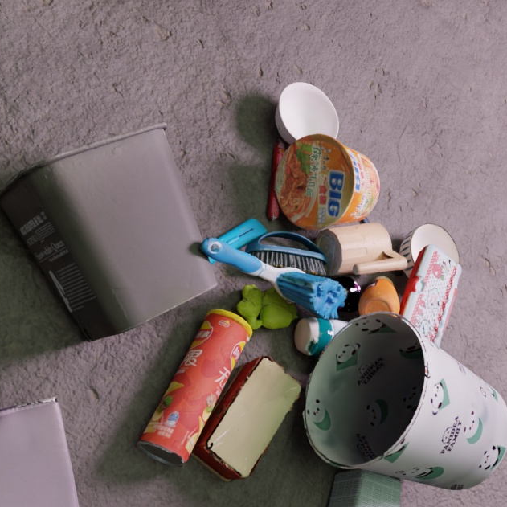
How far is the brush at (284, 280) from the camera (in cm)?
104.5
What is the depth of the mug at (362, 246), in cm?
121.7
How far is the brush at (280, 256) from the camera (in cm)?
116.5
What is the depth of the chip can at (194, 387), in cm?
101.3
